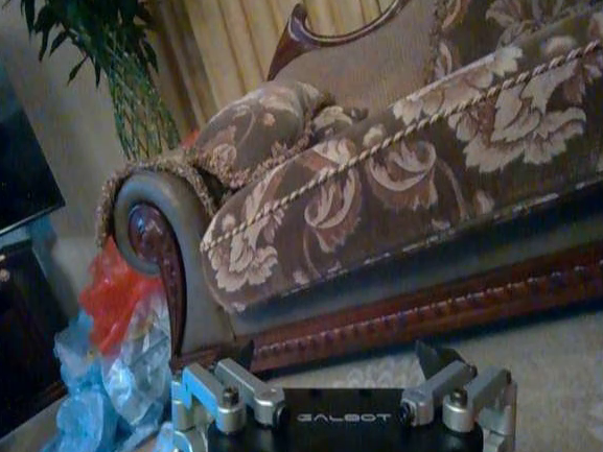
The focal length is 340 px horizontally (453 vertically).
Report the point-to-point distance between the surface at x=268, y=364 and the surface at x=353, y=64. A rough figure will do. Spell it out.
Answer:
One hundred four centimetres
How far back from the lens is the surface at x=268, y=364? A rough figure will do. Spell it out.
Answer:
Ninety-seven centimetres
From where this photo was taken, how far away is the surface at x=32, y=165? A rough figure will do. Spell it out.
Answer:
One hundred ninety-five centimetres
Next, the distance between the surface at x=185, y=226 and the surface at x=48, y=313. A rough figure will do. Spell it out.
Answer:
One hundred sixty-seven centimetres
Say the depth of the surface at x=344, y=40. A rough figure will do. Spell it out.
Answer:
One hundred fifty-five centimetres
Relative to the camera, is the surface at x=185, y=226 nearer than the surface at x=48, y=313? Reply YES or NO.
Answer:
YES
